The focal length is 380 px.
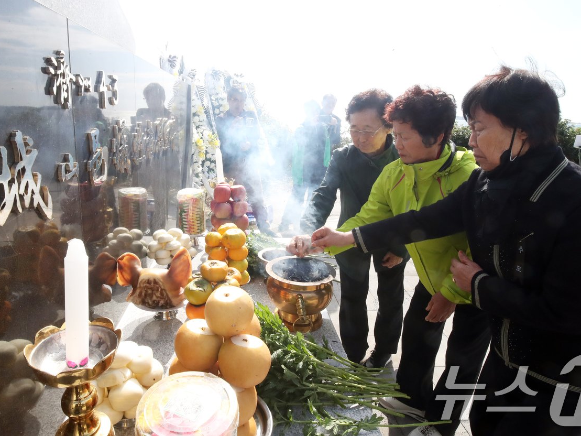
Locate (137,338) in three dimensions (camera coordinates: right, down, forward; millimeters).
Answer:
(-1041, 821, 2564)

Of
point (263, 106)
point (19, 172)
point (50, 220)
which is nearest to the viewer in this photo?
point (19, 172)

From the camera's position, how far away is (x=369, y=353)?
3973 millimetres

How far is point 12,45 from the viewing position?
154 centimetres

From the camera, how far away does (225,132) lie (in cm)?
709

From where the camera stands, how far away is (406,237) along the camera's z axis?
2594 mm

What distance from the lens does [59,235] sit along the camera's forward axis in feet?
6.57

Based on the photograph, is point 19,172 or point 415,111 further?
point 415,111

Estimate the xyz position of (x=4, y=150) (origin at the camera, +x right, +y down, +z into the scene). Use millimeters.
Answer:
(-1127, -265, 1467)

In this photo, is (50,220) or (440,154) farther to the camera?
(440,154)

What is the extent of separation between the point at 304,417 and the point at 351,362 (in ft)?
1.45

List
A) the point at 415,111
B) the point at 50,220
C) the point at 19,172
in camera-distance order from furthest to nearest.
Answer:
the point at 415,111
the point at 50,220
the point at 19,172

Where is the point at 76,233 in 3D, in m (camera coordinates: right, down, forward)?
(-1.29, 0.09, 2.26)

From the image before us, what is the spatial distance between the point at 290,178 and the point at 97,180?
41.4 ft

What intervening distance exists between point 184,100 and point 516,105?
5.54 m

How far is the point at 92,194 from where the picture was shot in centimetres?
252

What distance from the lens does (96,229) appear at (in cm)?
259

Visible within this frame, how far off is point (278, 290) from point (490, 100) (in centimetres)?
172

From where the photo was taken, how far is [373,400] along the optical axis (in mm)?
2027

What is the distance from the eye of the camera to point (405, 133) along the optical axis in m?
2.63

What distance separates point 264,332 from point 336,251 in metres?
1.04

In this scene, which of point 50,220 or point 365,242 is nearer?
point 50,220

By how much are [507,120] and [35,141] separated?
221 cm
